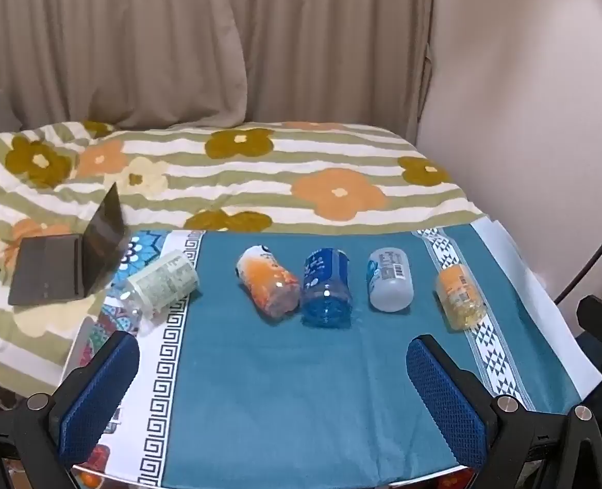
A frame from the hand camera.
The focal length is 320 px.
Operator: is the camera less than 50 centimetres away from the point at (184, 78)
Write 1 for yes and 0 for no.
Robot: 0
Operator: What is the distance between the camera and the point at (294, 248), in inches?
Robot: ~20.5 inches
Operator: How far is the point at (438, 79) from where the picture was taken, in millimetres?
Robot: ~1291 millimetres
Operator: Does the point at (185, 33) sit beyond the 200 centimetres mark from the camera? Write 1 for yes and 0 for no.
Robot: 0
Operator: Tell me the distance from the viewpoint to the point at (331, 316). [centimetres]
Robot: ~39.5 centimetres
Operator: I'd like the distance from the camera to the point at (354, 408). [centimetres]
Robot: ~32.2 centimetres
